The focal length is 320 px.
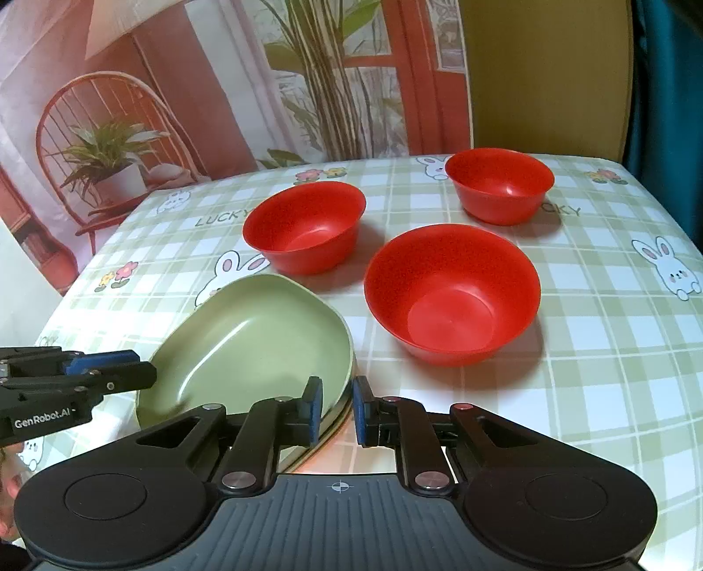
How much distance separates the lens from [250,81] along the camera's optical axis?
1.422 feet

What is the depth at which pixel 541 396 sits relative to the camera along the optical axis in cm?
18.2

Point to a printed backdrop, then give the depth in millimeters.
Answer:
(175,88), 430 millimeters

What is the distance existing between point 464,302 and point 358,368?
95 millimetres

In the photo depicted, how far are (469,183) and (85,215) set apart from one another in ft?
2.86

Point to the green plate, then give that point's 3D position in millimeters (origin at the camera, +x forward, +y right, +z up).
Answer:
(259,346), at (213, -52, -26)

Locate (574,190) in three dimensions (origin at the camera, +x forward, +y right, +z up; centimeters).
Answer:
(32.5, 30.7, 15.2)

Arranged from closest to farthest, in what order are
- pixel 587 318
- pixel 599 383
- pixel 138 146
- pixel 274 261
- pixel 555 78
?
pixel 599 383
pixel 587 318
pixel 274 261
pixel 555 78
pixel 138 146

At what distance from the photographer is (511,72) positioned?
36.2cm

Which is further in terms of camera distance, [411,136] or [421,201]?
[411,136]

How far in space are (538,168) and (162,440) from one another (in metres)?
0.38

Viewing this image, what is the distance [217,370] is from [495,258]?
8.41 inches

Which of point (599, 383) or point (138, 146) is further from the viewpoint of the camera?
point (138, 146)

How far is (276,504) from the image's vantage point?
0.05m

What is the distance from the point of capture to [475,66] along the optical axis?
36.5cm

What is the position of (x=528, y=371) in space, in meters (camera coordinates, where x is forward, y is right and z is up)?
(0.196, 0.131, -0.044)

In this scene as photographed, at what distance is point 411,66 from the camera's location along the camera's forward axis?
15.12 inches

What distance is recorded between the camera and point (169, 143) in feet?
1.75

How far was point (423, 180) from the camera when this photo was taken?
0.39 m
